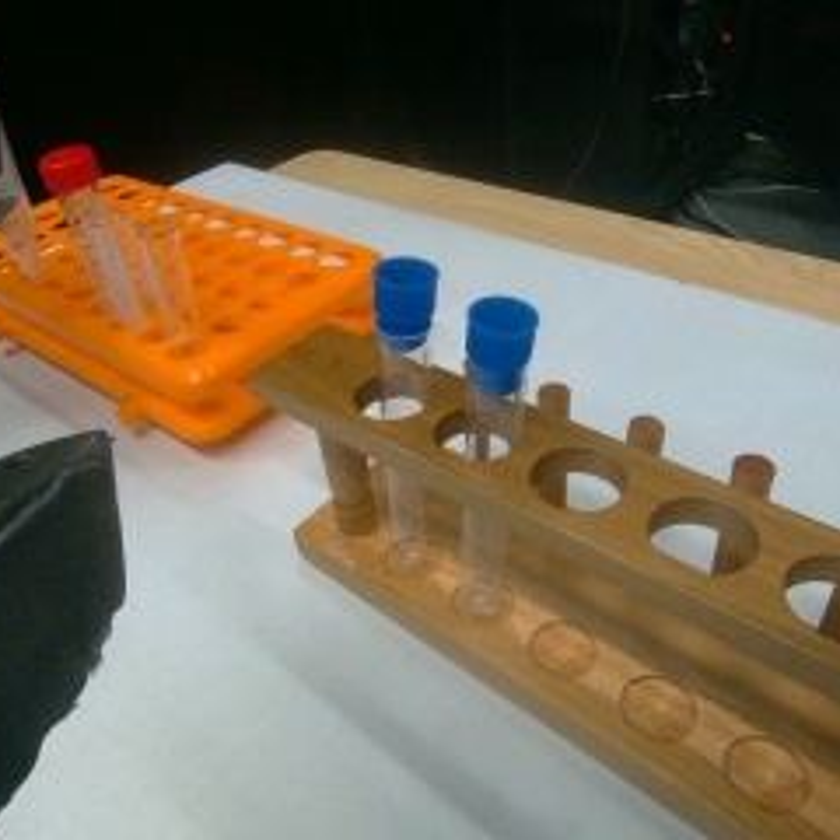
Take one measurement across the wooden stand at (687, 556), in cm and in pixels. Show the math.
Actual size ≈ 9.1 cm
Opposite edges: (569, 736), (755, 456)
Size in the image = sqrt((755 - 569)^2 + (736 - 456)^2) = 336 px
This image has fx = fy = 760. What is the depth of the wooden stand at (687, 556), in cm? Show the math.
Depth = focal length * actual size / size in the image = 760 * 9.1 / 336 = 20.6 cm
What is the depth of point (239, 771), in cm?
22.1
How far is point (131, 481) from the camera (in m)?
0.329
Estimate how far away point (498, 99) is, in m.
1.535
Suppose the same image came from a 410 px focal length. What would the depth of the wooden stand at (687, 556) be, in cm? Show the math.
Depth = focal length * actual size / size in the image = 410 * 9.1 / 336 = 11.1 cm
